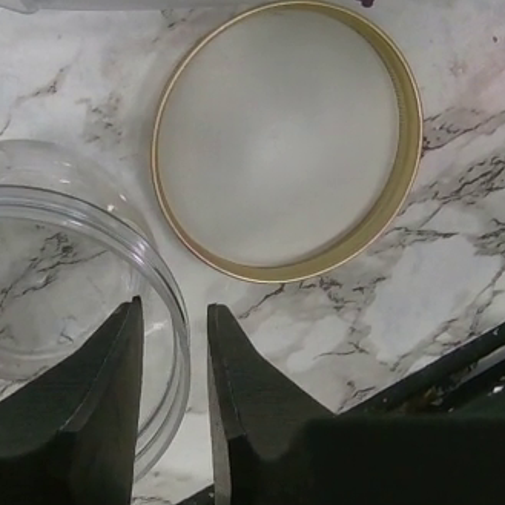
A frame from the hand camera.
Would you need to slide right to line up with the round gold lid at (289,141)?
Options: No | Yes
Yes
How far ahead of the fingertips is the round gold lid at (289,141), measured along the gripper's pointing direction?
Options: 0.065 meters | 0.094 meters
0.065 meters
